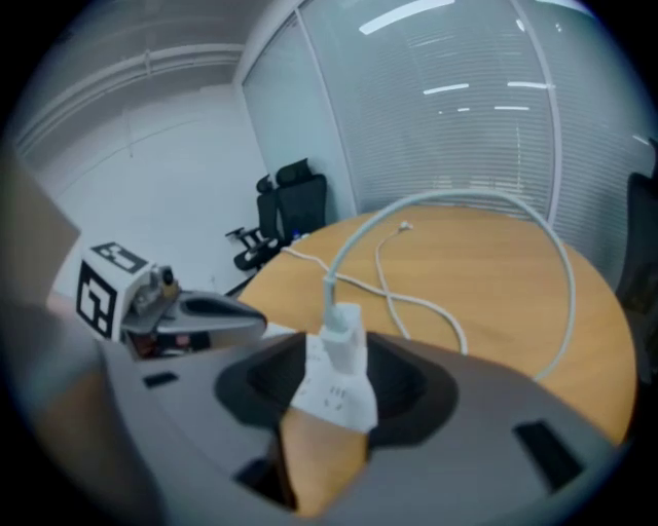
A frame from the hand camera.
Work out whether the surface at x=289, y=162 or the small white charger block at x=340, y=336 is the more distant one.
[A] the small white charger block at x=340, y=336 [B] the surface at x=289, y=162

[B]

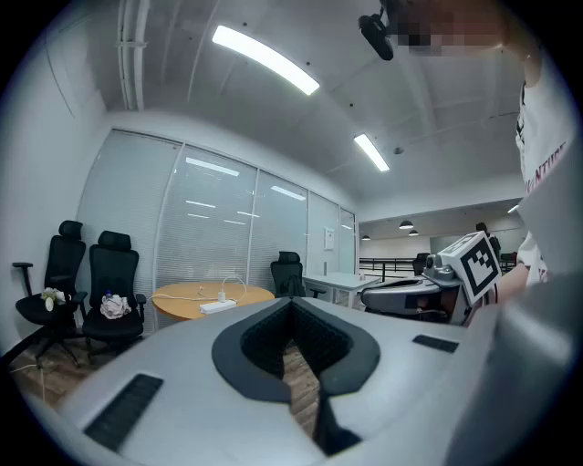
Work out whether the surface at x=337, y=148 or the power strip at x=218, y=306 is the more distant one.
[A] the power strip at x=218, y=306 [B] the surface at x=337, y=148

[B]

